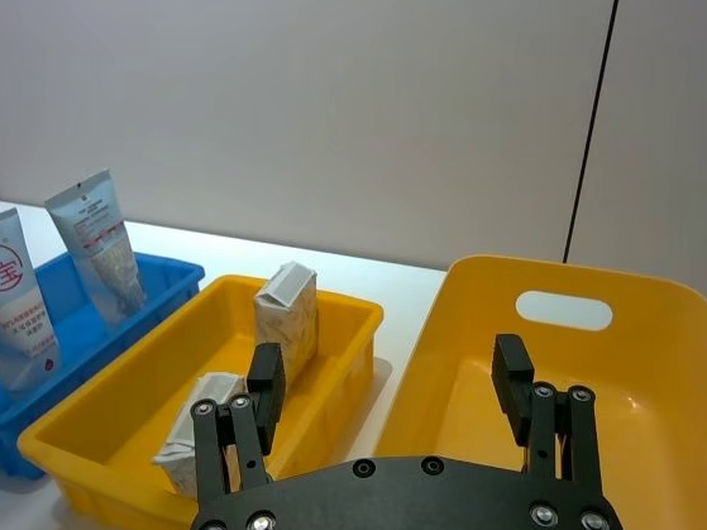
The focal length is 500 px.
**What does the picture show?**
A black two-fingered gripper is over a white table with blue and yellow bins, some holding squeeze tubes and wrapped packets.

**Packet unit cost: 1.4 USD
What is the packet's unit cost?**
The unit cost is 1.4 USD.

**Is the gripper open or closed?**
It is open.

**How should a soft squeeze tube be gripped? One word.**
Gently

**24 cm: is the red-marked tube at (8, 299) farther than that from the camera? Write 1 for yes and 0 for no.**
1

